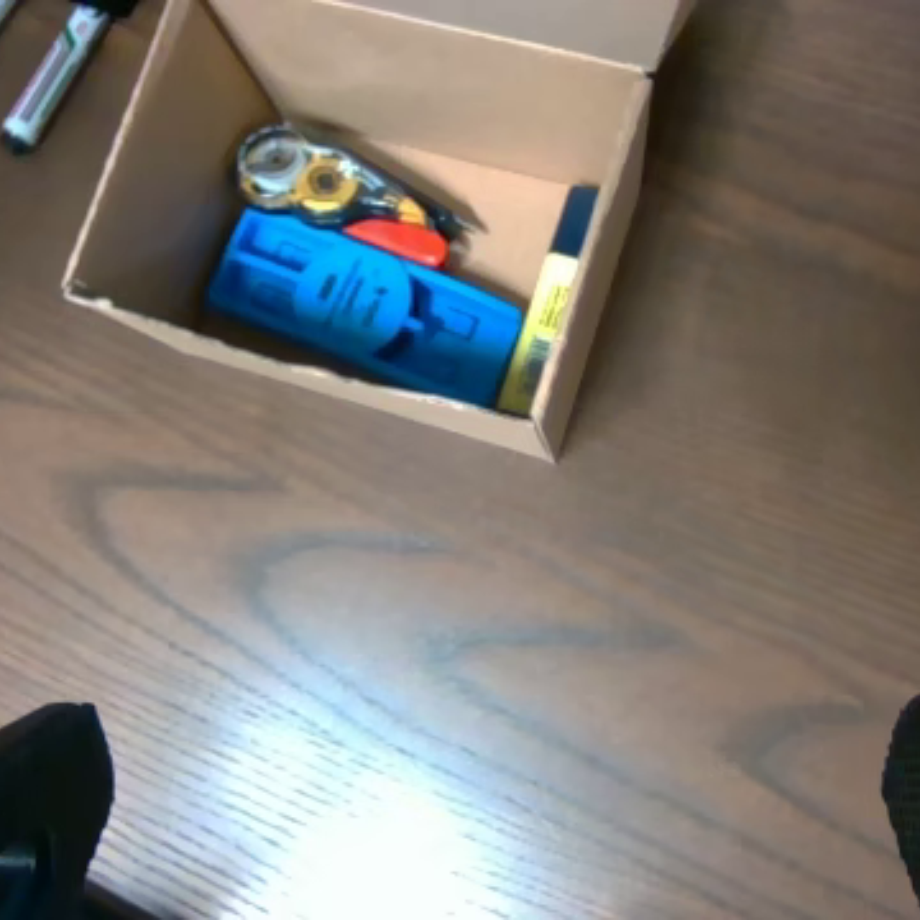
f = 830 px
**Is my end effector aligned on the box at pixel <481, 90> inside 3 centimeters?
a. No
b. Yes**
a. No

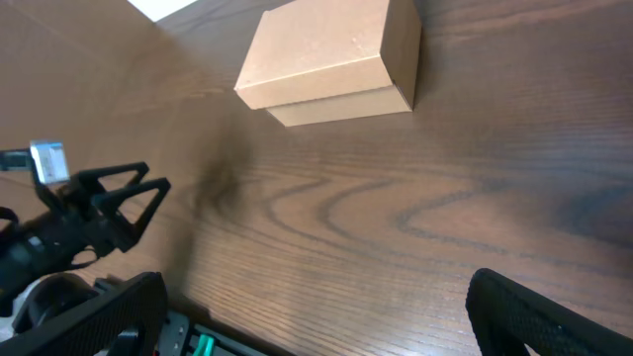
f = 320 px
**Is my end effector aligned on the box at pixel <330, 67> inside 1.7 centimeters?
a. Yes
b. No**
b. No

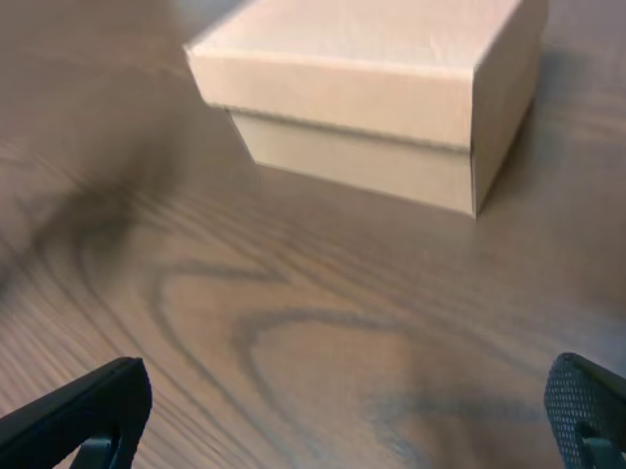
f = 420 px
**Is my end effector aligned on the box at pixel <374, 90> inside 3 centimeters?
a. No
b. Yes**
a. No

